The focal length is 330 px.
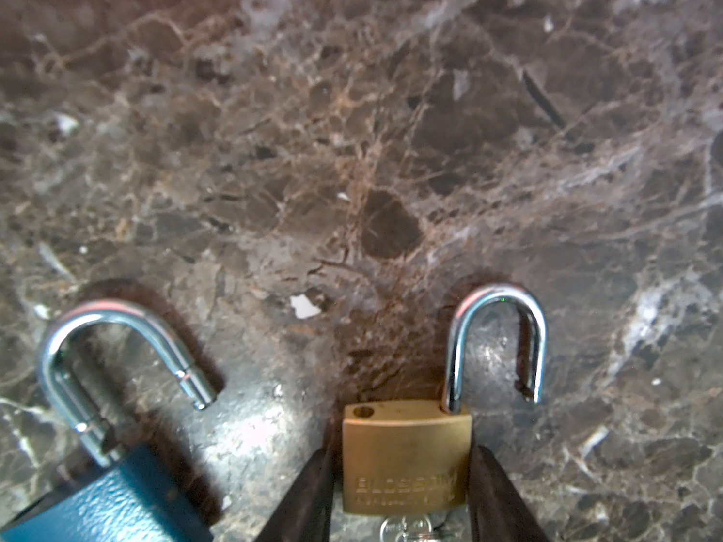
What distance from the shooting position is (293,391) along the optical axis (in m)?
0.094

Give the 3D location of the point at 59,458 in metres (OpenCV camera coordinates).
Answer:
(-0.084, 0.049, 0.100)

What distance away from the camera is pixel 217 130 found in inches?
3.31

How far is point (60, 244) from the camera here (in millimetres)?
91

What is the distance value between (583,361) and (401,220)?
66 mm

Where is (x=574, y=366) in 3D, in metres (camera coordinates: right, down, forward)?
(0.063, 0.026, 0.089)

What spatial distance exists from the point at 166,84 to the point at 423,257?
7.3cm

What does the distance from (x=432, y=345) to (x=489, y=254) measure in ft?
0.093

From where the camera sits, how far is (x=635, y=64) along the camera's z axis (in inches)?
2.97

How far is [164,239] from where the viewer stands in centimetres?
8.9

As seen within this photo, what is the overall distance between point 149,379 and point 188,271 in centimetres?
3.1

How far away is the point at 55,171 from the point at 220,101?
43 mm

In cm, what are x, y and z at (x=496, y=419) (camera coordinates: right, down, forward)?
(4.1, 4.2, 9.2)

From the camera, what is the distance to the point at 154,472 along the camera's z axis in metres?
0.092

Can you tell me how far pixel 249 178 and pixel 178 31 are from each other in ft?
0.109

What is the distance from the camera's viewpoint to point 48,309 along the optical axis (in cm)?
9.3

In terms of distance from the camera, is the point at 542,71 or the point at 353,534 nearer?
the point at 542,71

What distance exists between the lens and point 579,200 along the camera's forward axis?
0.081 metres

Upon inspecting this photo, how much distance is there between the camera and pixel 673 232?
8.1 cm

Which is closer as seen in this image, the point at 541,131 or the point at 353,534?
the point at 541,131
